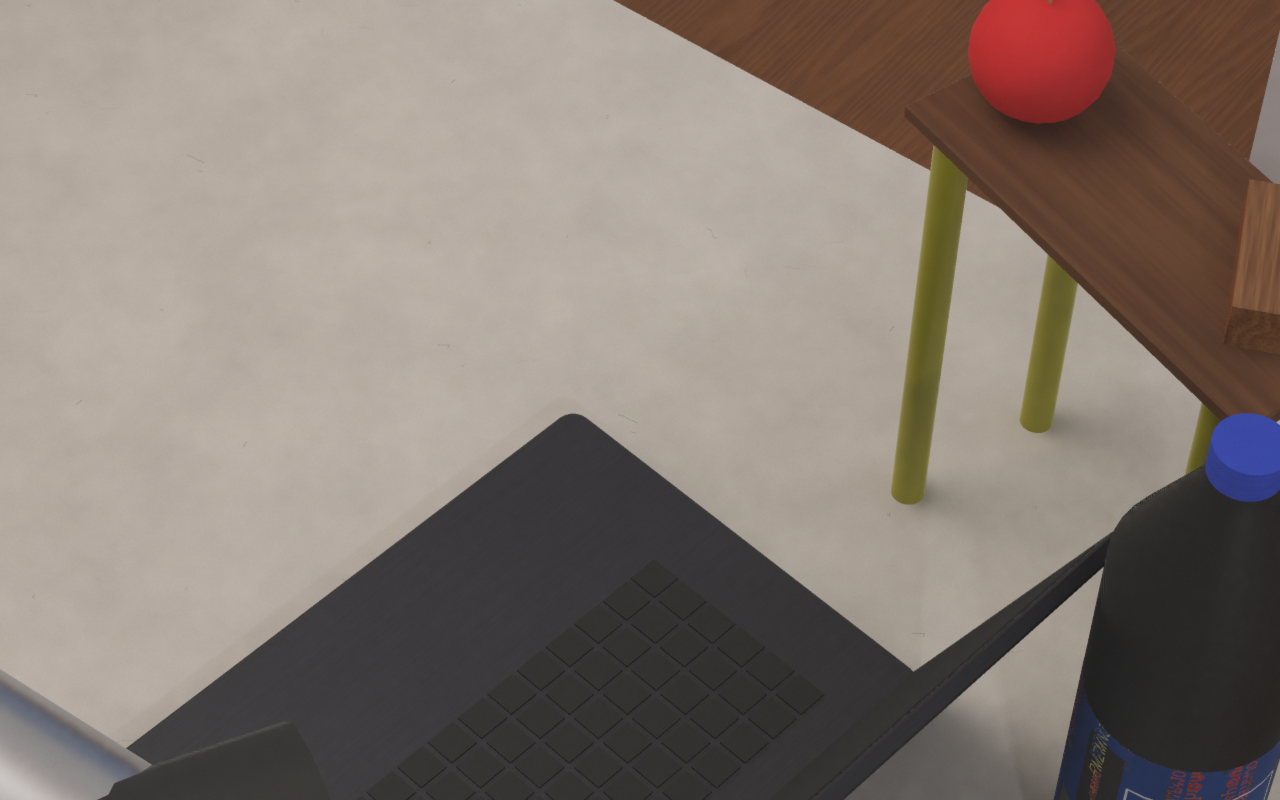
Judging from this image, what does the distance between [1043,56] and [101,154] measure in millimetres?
598

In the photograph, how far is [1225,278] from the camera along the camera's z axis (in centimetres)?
128.7

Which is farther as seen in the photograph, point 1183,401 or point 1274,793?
point 1183,401

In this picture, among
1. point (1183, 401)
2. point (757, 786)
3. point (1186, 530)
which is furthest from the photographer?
point (1183, 401)

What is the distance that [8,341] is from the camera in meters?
1.593

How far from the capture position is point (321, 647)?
1458 millimetres

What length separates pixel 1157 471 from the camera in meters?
1.549

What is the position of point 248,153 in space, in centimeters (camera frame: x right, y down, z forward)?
(-21.3, -13.4, 168.2)

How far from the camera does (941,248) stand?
1.390 m

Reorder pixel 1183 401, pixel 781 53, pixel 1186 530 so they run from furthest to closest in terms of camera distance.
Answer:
pixel 781 53 → pixel 1183 401 → pixel 1186 530

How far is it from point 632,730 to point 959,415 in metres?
0.261

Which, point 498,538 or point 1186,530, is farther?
point 498,538

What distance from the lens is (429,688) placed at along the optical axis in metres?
1.443

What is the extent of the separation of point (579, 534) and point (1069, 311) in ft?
0.855

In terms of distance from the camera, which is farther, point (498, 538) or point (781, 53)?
point (781, 53)

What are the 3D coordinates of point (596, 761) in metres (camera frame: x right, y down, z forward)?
(-0.020, 0.166, 1.418)

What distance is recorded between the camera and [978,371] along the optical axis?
158.9 centimetres

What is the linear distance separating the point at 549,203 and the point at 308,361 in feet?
0.545

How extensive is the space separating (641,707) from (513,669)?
6.4cm

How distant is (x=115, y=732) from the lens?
1.439m

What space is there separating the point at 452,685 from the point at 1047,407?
0.336 metres

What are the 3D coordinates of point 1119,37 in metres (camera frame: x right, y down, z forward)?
(0.448, -0.338, 2.891)

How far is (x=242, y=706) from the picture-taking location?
56.51 inches
